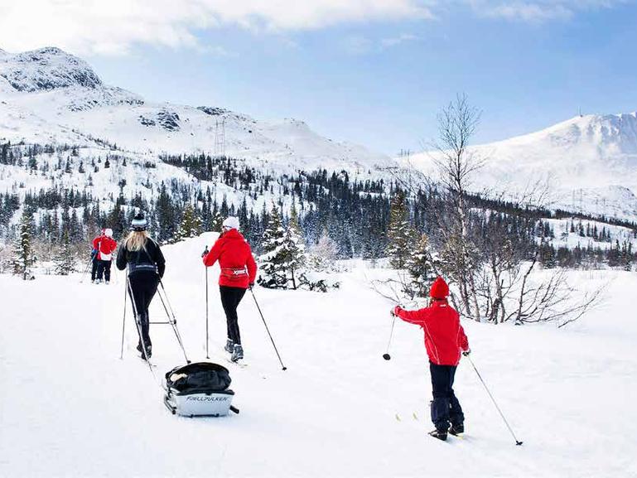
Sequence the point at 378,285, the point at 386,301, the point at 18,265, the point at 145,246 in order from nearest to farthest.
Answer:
the point at 145,246 < the point at 386,301 < the point at 378,285 < the point at 18,265

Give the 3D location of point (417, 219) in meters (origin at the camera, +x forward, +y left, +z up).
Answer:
(15.55, -2.98, 0.60)

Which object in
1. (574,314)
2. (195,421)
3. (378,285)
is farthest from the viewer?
(378,285)

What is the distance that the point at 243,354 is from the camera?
333 inches

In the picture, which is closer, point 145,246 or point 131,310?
point 145,246

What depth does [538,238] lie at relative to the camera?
14.0 metres

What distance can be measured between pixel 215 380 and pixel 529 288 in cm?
1104

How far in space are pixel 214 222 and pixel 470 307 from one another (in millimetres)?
38226

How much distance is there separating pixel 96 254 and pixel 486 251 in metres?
13.2

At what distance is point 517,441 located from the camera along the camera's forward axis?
5.84 meters

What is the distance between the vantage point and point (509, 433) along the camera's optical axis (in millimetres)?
6479

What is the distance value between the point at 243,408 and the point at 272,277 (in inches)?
890

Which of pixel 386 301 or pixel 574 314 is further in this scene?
pixel 574 314

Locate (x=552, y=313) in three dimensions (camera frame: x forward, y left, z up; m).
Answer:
(14.77, -6.59, -2.10)

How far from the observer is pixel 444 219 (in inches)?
556

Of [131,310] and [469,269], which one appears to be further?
[469,269]

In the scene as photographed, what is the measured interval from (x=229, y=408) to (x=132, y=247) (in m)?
3.12

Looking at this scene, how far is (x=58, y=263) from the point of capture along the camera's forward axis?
7473 centimetres

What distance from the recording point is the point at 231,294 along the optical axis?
779 cm

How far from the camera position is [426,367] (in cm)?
879

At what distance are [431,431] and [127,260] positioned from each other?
478cm

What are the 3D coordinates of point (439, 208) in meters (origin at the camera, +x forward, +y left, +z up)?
(14.19, -3.30, 0.84)

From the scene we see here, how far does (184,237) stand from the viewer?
50499 millimetres
